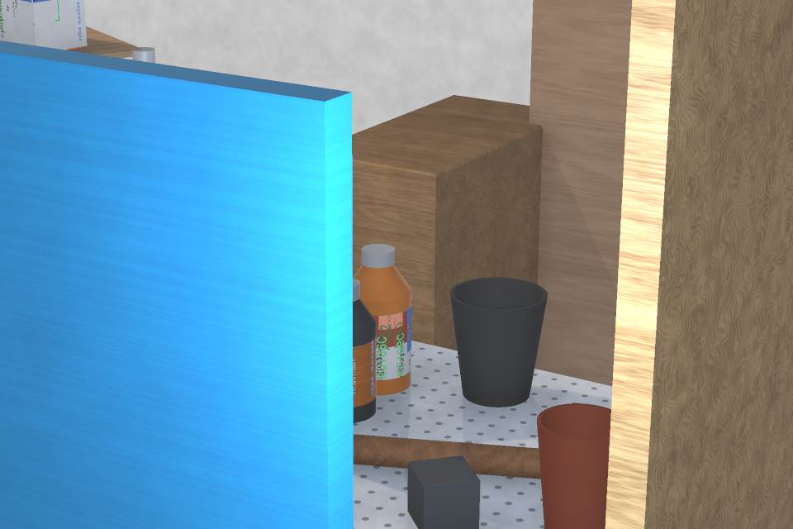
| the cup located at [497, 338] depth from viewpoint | 1.45 metres |
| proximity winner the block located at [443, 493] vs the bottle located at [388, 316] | the block |
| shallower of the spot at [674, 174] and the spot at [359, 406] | the spot at [674, 174] |
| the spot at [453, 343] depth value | 2.87 metres |
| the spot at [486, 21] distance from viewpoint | 4.16 metres |
